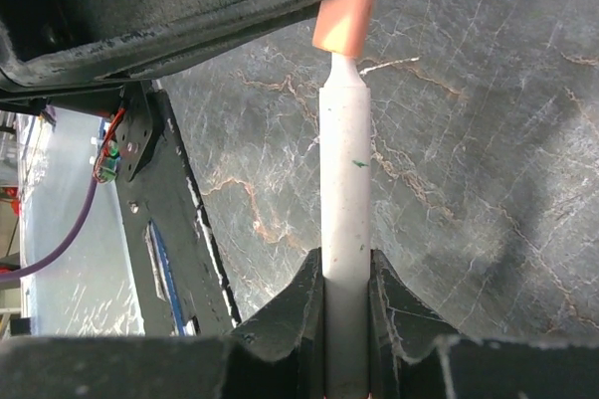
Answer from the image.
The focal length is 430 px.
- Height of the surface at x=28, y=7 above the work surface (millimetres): 124
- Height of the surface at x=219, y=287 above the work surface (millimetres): 0
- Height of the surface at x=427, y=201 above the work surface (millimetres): 0
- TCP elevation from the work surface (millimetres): 29
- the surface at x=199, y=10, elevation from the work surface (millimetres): 96
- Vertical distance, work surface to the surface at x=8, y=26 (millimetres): 127
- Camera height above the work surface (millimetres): 136
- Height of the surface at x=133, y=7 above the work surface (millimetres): 106
